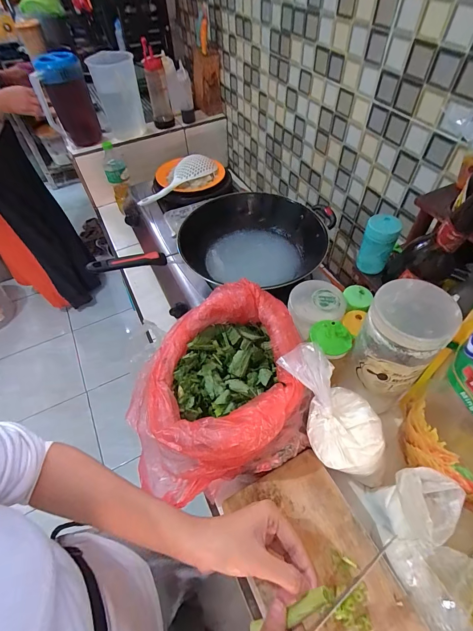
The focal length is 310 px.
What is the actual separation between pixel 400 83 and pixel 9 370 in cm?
188.2

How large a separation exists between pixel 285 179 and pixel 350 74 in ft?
1.20

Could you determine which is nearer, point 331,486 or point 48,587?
point 48,587

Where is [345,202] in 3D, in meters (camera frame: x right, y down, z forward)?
(0.274, -0.284, 0.775)

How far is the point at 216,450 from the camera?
1.100 feet

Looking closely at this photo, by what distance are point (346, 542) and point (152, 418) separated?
0.868 feet

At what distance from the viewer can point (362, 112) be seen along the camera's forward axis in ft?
2.07

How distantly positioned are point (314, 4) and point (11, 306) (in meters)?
1.90

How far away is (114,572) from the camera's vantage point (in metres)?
0.36

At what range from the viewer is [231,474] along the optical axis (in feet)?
1.22

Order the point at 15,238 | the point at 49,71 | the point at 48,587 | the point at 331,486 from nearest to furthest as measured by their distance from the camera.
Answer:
the point at 48,587 → the point at 331,486 → the point at 49,71 → the point at 15,238

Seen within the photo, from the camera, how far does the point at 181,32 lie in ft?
3.95

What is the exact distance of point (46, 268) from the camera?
1.54 m

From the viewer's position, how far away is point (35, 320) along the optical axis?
1.71 m

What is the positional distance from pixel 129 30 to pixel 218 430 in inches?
62.41

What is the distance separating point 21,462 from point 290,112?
941 mm

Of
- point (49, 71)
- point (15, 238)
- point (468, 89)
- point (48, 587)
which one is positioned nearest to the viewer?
point (48, 587)

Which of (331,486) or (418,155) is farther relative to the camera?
(418,155)

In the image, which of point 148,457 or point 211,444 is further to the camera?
point 148,457

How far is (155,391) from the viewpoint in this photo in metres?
0.43

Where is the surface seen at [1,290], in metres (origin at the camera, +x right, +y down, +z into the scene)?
(-1.343, -0.141, 1.767)

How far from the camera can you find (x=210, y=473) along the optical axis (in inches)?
14.39

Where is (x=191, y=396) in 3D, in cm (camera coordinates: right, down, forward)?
(-6.5, 11.7, 44.7)
